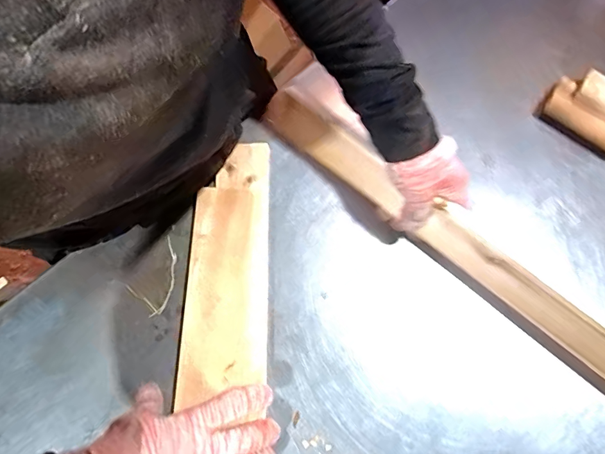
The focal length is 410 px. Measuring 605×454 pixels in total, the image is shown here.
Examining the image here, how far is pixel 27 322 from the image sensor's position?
470 millimetres

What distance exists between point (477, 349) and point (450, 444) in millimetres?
98

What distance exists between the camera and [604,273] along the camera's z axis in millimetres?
441

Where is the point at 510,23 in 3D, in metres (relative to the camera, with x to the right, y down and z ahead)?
(0.298, -0.291, 0.559)

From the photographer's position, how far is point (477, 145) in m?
0.49

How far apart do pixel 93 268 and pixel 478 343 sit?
0.43 m

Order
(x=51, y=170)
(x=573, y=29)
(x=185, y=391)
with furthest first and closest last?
(x=573, y=29) > (x=185, y=391) > (x=51, y=170)

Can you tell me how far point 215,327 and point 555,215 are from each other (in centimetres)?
40.2

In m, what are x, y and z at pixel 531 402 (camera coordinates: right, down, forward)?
(0.237, 0.181, 0.412)

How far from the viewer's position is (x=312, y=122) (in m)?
0.44

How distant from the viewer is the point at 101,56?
16.3 centimetres

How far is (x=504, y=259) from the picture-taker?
381 mm

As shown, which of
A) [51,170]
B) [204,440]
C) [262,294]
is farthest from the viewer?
[262,294]

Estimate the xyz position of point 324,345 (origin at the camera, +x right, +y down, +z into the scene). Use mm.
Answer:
(25, 127, 444)

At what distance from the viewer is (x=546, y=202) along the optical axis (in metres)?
0.47

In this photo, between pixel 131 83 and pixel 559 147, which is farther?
pixel 559 147

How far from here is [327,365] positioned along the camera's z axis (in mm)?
438

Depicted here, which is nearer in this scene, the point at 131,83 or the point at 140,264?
the point at 131,83

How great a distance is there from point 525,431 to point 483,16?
531 millimetres

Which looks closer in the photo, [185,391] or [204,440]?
[204,440]

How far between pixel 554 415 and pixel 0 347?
0.58 meters

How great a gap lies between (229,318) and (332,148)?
207mm

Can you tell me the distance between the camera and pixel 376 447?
41.3 cm
